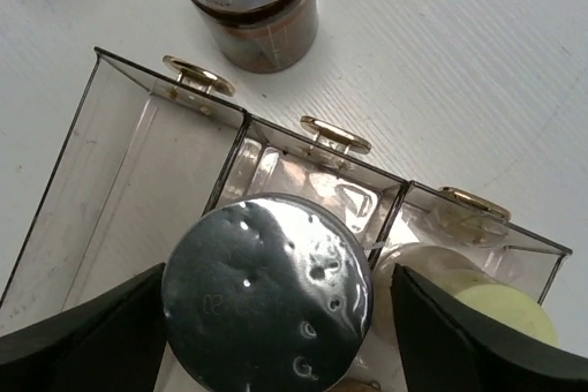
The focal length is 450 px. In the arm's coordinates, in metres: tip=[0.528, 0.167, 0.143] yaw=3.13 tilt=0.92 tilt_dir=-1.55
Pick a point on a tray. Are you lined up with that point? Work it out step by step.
Tray: pixel (159, 151)
Where the gripper would land if lowered vertically: (283, 274)
Gap right in the picture: about -0.086 m
Gap up in the picture: about 0.064 m
Picture right, in the arm's axes = (cos(yaw), sin(yaw)) = (cos(3.13), sin(3.13)) = (-1.000, 0.012)
Picture up, in the arm's axes = (-sin(yaw), cos(yaw)) = (-0.012, -1.000)
Move = gap right * picture right + gap up * picture up = -0.086 * (-1.000, 0.012) + 0.064 * (-0.012, -1.000) = (0.085, -0.065) m
Goal = tip + move = (0.528, 0.167) + (0.085, -0.065) = (0.613, 0.102) m
Distance to move = sqrt(0.085^2 + (-0.065)^2) = 0.107 m
Lined up (within 0.02 m)? 0.107 >= 0.02, so no
